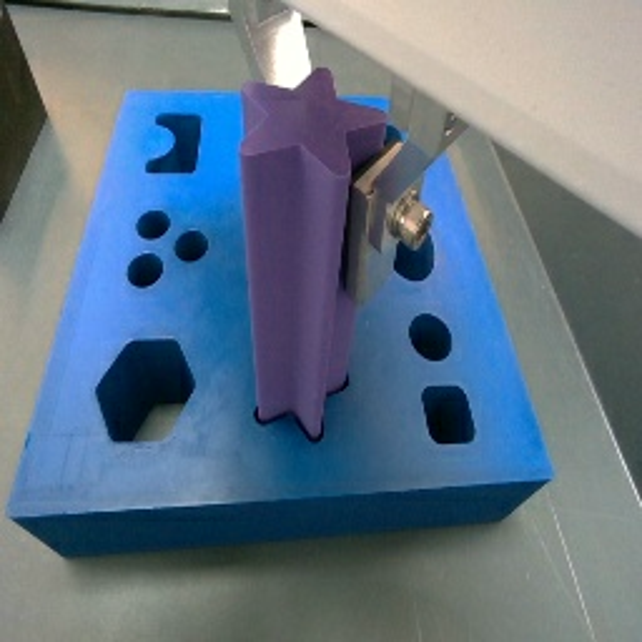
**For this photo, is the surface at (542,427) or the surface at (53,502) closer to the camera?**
The surface at (53,502).

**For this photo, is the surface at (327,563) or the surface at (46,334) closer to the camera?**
The surface at (327,563).

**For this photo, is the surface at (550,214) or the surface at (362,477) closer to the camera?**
The surface at (362,477).

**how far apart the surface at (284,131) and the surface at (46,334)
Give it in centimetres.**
21.3 centimeters.

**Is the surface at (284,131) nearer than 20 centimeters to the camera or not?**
Yes.

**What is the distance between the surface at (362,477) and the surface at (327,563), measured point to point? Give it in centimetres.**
5.4 centimeters.

